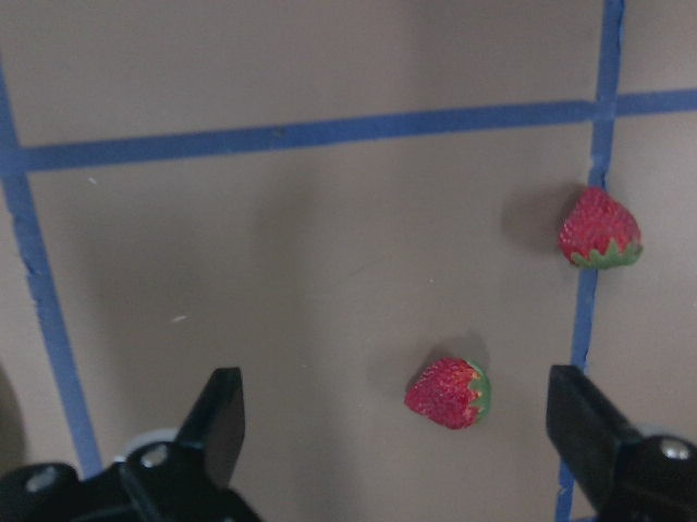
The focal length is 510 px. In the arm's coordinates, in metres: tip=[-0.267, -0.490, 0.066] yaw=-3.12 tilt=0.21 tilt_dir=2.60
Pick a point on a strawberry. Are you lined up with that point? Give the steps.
Strawberry: pixel (601, 234)
Spot straight below the gripper: (357, 298)
Offset right in the picture ≈ 0.097 m
Offset up in the picture ≈ 0.029 m
Picture right, in the arm's axes = (cos(yaw), sin(yaw)) = (cos(-3.12), sin(-3.12)) = (-1.000, -0.022)
Picture up, in the arm's axes = (-sin(yaw), cos(yaw)) = (0.022, -1.000)
Move = offset right × picture right + offset up × picture up = 0.097 × (-1.000, -0.022) + 0.029 × (0.022, -1.000) = (-0.096, -0.031) m
Target = tip + move = (-0.267, -0.490) + (-0.096, -0.031) = (-0.363, -0.521) m
Distance to move = √((-0.096)² + (-0.031)²) = 0.101 m
Lined up (within 0.02 m)? 0.101 ≥ 0.02, so no
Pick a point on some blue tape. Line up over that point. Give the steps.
Blue tape: pixel (15, 184)
Spot straight below the gripper: (357, 298)
Offset right in the picture ≈ -0.128 m
Offset up in the picture ≈ 0.057 m
Picture right, in the arm's axes = (cos(yaw), sin(yaw)) = (cos(-3.12), sin(-3.12)) = (-1.000, -0.022)
Picture up, in the arm's axes = (-sin(yaw), cos(yaw)) = (0.022, -1.000)
Move = offset right × picture right + offset up × picture up = -0.128 × (-1.000, -0.022) + 0.057 × (0.022, -1.000) = (0.129, -0.054) m
Target = tip + move = (-0.267, -0.490) + (0.129, -0.054) = (-0.138, -0.544) m
Distance to move = √(0.129² + (-0.054)²) = 0.140 m
Lined up before the move (within 0.02 m)? 0.140 ≥ 0.02, so no
